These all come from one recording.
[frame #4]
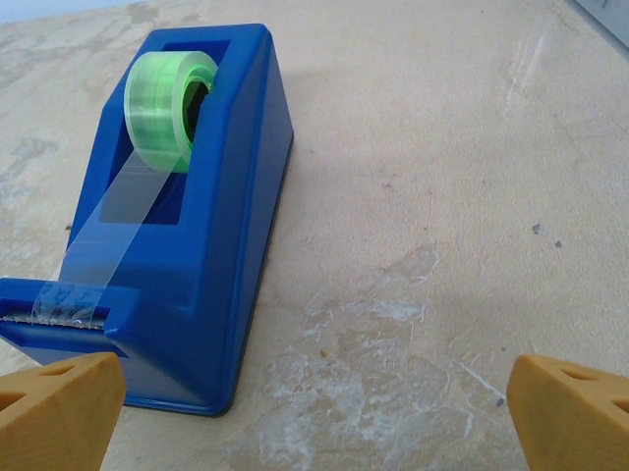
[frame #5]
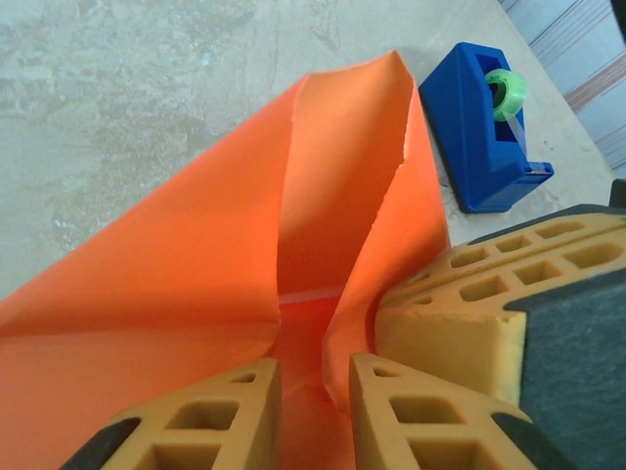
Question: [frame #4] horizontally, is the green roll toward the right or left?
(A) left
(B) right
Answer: A

